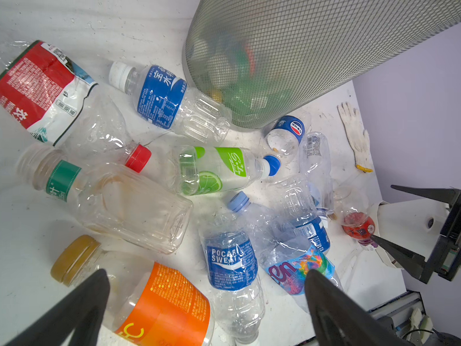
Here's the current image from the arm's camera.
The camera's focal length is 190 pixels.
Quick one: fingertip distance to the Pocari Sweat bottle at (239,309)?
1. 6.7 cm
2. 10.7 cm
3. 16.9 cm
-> 3
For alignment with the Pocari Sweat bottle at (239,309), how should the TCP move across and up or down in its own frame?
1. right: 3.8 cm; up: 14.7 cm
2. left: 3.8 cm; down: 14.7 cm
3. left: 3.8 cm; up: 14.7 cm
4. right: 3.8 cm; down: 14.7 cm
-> 4
